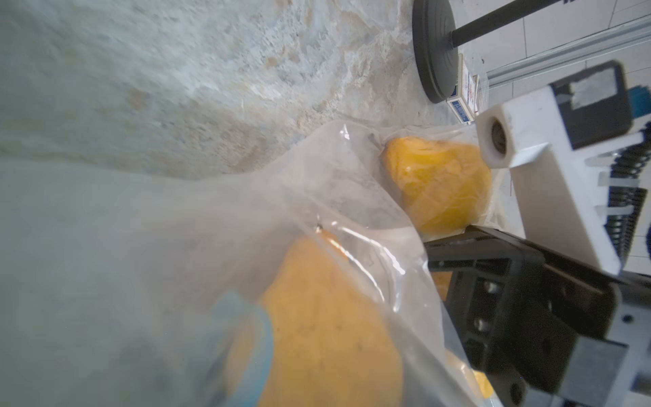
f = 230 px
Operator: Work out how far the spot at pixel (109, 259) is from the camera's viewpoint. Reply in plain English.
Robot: Somewhere near 7.0 centimeters.
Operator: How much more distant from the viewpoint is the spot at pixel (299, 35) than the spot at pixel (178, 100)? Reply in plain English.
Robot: Roughly 4.1 centimeters farther from the camera.
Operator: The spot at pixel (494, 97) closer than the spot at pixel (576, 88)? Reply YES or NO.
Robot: NO.
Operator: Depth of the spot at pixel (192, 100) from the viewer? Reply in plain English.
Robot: The depth is 8.7 centimeters.
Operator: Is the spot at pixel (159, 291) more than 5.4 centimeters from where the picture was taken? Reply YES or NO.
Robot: YES.
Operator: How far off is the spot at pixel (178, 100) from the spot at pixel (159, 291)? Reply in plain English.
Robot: About 6.5 centimeters, straight-line.
